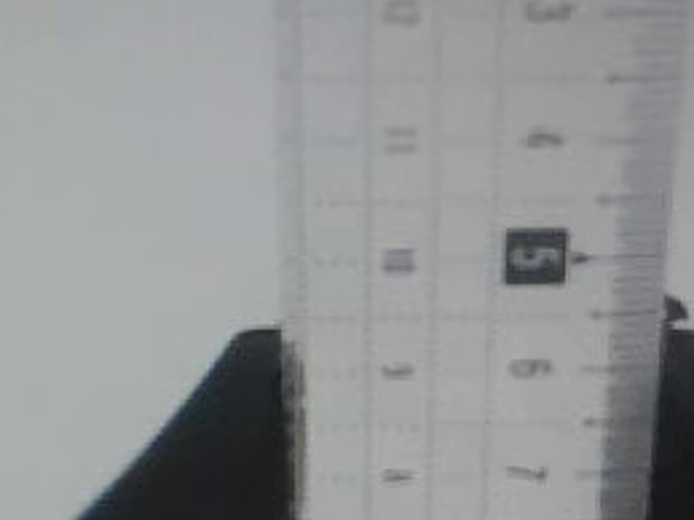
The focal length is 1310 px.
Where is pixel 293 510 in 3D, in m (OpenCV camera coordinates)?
(-0.004, 0.021, 0.118)

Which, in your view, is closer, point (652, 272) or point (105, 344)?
point (652, 272)

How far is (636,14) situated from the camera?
3.83 inches

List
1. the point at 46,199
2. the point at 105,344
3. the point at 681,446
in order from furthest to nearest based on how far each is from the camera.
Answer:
the point at 46,199, the point at 105,344, the point at 681,446

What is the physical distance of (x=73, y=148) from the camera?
0.574 metres

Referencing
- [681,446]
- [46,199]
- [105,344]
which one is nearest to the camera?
[681,446]

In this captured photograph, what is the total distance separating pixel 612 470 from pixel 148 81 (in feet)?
1.797

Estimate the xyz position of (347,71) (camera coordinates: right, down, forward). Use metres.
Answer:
(0.000, -0.015, 0.103)

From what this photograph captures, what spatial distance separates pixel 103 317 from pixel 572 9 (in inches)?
15.31

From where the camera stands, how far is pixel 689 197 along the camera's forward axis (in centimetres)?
60.0

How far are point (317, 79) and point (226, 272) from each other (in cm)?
40.1

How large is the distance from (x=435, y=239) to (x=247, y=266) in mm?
402

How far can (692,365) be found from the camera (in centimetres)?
11.0

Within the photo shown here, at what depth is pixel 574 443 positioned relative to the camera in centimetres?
11.6

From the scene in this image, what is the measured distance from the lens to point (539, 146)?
103mm

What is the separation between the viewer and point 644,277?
0.351ft

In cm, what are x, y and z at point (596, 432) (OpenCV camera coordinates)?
(2.1, 1.5, 11.5)

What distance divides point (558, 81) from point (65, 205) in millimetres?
453

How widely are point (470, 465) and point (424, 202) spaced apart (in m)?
0.026

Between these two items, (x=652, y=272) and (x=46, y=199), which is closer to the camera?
(x=652, y=272)

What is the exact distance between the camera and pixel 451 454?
4.64 inches

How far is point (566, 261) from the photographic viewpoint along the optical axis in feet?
0.351
